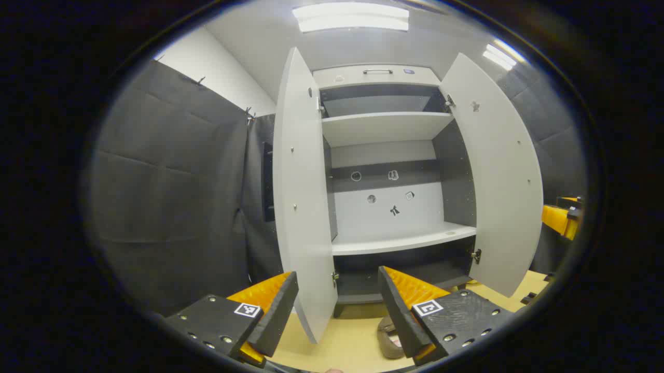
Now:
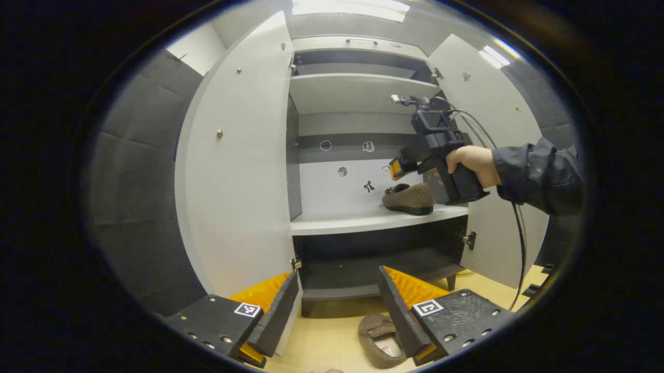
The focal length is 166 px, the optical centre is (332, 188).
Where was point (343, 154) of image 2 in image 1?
[371, 183]
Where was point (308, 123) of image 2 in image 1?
[339, 155]
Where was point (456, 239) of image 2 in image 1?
[467, 255]
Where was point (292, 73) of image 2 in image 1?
[323, 115]
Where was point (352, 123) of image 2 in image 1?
[377, 153]
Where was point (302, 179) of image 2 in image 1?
[337, 207]
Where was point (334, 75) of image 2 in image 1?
[359, 117]
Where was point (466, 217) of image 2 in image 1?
[474, 237]
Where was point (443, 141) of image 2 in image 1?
moved
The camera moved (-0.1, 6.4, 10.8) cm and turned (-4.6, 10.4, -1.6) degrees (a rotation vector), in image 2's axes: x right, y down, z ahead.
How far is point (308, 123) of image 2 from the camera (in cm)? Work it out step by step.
In image 1: (339, 155)
Lens distortion: too large to triangulate
Estimated depth: about 59.0 cm
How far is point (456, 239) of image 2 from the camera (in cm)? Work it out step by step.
In image 1: (467, 255)
Lens distortion: too large to triangulate
Estimated depth: about 38.6 cm
